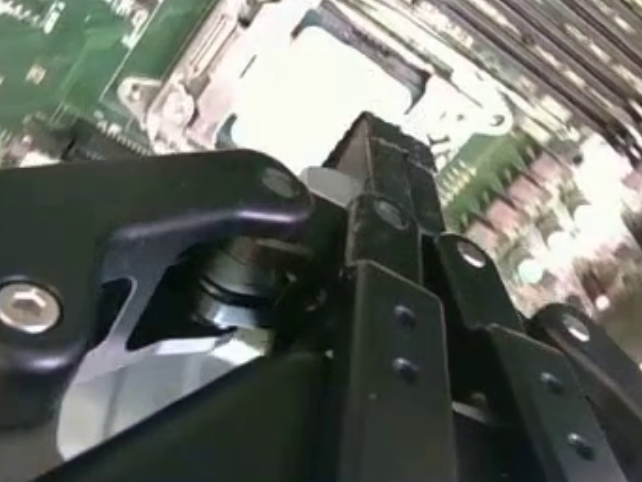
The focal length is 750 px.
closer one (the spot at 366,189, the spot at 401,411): The spot at 401,411.
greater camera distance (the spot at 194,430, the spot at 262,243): The spot at 262,243.
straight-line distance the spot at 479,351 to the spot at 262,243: 1.4 in.
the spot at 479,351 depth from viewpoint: 4.1 in.
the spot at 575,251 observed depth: 10.3 in.
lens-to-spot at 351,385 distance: 3.2 in.
